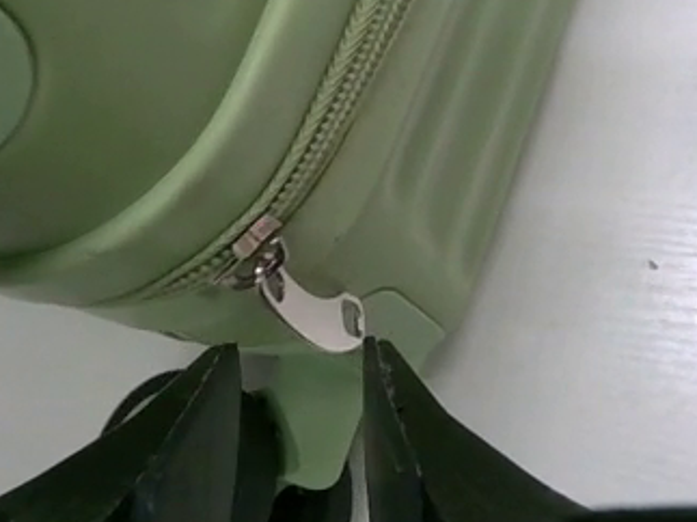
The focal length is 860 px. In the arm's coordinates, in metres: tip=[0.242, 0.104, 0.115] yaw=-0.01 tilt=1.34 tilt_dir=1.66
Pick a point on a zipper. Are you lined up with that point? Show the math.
Zipper: pixel (247, 259)
Going straight down, the gripper lands at: (458, 458)
Offset right in the picture ≈ -0.002 m
Offset up in the picture ≈ 0.014 m
Picture right, in the arm's axes = (cos(yaw), sin(yaw)) = (cos(-0.01), sin(-0.01)) = (1.000, -0.010)
Picture up, in the arm's axes = (-sin(yaw), cos(yaw)) = (0.010, 1.000)
Move = offset right * picture right + offset up * picture up = -0.002 * (1.000, -0.010) + 0.014 * (0.010, 1.000) = (-0.002, 0.014) m
Goal = tip + move = (0.242, 0.104) + (-0.002, 0.014) = (0.240, 0.118) m
Length of the move = sqrt((-0.002)^2 + 0.014^2) = 0.014 m
Lined up (within 0.02 m)? 0.014 < 0.02, so yes
